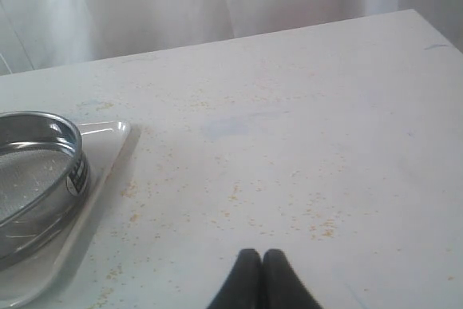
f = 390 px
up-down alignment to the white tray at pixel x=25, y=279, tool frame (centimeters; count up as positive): -12
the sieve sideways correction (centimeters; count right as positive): -23
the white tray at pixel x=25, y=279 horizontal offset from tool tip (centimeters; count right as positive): -19
